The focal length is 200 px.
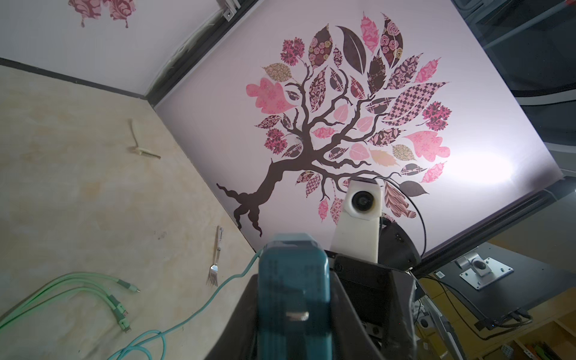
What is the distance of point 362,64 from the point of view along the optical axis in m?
0.656

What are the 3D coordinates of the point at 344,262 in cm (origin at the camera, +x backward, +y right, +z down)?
(-19.5, 5.1, 8.2)

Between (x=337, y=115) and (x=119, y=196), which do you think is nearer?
(x=119, y=196)

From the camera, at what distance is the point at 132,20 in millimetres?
527

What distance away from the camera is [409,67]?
637 mm

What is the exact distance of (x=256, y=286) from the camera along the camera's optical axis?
81 mm

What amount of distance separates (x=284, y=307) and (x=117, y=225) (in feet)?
1.479

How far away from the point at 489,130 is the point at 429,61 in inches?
10.74

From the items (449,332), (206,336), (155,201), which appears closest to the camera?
(206,336)

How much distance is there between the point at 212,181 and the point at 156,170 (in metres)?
0.244

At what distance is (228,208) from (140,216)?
364 mm

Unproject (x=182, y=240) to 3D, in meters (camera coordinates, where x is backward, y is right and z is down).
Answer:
(-0.483, -0.261, 0.155)

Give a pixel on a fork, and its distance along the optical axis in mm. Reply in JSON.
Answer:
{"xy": [214, 269], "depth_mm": 510}

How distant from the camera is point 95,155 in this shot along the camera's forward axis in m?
0.422

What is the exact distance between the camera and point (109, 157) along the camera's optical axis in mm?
446

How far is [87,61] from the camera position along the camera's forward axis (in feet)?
1.697

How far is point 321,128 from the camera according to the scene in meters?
0.697

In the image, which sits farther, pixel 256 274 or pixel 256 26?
pixel 256 26
